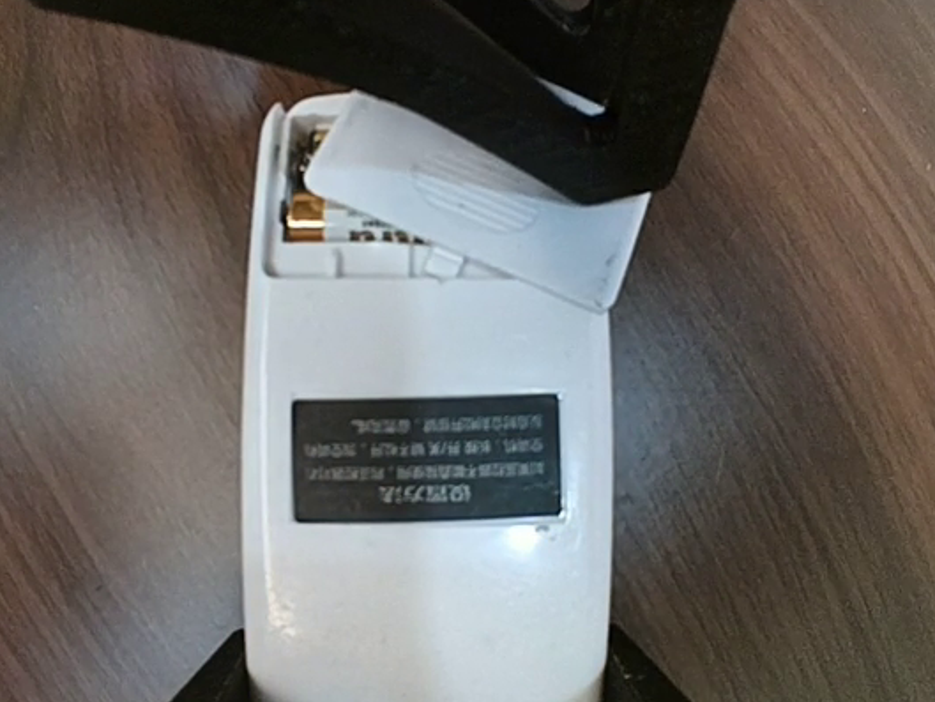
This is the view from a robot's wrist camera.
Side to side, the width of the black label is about 16mm.
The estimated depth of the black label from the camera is 81mm.
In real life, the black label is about 37mm long.
